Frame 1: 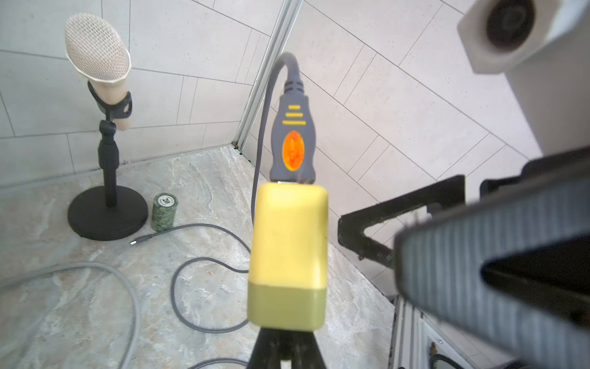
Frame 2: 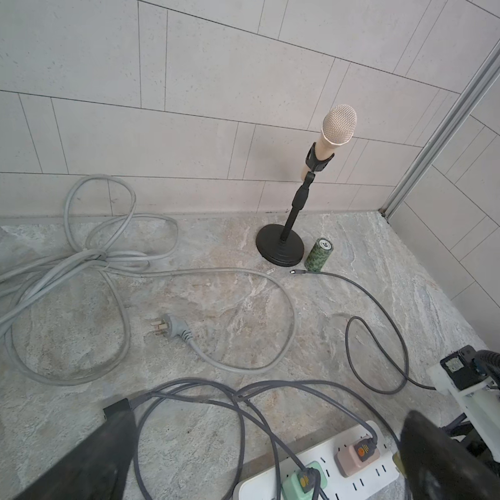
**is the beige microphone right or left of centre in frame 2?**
right

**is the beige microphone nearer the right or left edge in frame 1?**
left

